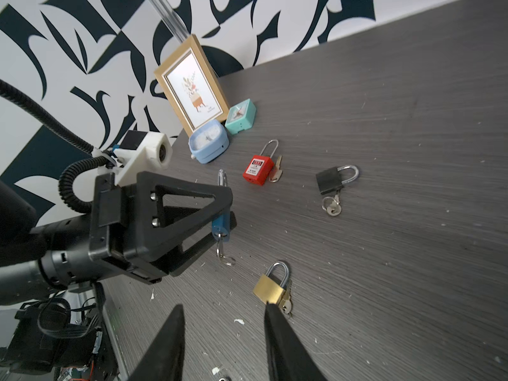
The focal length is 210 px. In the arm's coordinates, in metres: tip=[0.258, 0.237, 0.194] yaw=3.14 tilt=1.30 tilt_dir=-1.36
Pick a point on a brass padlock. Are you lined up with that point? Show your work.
Brass padlock: pixel (270, 291)
Going straight down, the gripper lands at: (341, 362)
Gap right in the image: about -0.056 m
Gap up in the image: about 0.069 m
Image right, in the arm's axes = (cos(yaw), sin(yaw)) = (cos(3.14), sin(3.14)) = (-1.000, 0.002)
Image up, in the arm's axes = (-sin(yaw), cos(yaw)) = (-0.002, -1.000)
Move = gap right * image right + gap up * image up = -0.056 * (-1.000, 0.002) + 0.069 * (-0.002, -1.000) = (0.056, -0.069) m
Target = tip + move = (0.258, 0.237) + (0.056, -0.069) = (0.314, 0.168) m
Length of the move = sqrt(0.056^2 + (-0.069)^2) = 0.089 m
Lined up (within 0.02 m)? 0.089 >= 0.02, so no
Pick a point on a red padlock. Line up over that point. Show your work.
Red padlock: pixel (261, 164)
Going straight down, the gripper lands at: (341, 362)
Gap right in the image: about -0.029 m
Gap up in the image: about 0.260 m
Image right, in the arm's axes = (cos(yaw), sin(yaw)) = (cos(3.14), sin(3.14)) = (-1.000, 0.002)
Image up, in the arm's axes = (-sin(yaw), cos(yaw)) = (-0.002, -1.000)
Move = gap right * image right + gap up * image up = -0.029 * (-1.000, 0.002) + 0.260 * (-0.002, -1.000) = (0.028, -0.260) m
Target = tip + move = (0.258, 0.237) + (0.028, -0.260) = (0.286, -0.023) m
Length of the move = sqrt(0.028^2 + (-0.260)^2) = 0.262 m
Lined up to begin with (within 0.02 m)? 0.262 >= 0.02, so no
